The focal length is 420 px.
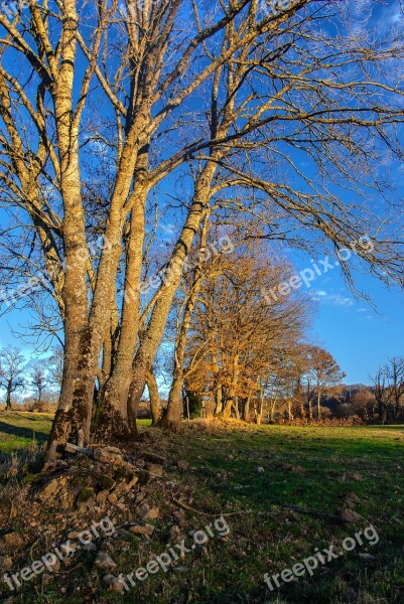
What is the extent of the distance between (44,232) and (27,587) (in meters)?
7.50

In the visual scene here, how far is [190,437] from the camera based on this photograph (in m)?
10.5

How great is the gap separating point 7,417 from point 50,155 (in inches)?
743

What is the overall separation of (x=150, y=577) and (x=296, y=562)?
120 centimetres

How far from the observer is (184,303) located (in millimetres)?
15844

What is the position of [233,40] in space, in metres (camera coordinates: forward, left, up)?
(9.84, -0.72, 6.06)

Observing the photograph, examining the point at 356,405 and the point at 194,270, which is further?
the point at 356,405

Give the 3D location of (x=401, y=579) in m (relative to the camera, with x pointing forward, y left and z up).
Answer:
(3.06, -1.44, -2.00)

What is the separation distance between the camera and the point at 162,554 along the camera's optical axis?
140 inches

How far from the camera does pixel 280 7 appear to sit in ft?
23.2

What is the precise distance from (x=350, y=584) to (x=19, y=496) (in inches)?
124

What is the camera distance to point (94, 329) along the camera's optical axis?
6.75m

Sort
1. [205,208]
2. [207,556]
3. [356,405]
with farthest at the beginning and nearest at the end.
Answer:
[356,405] > [205,208] > [207,556]

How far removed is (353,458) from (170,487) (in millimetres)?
5074

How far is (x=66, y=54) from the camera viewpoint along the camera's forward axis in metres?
7.39

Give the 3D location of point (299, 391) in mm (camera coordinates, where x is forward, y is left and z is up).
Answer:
(44719, -10291, -9389)

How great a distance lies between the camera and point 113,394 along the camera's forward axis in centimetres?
813

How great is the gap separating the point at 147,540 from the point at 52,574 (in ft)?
2.67

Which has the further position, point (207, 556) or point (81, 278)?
point (81, 278)

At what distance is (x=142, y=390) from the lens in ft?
30.9

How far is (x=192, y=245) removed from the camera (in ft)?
62.7

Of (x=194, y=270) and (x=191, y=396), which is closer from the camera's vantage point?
(x=194, y=270)

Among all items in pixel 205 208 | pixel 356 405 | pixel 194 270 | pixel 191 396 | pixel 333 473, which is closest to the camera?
pixel 333 473
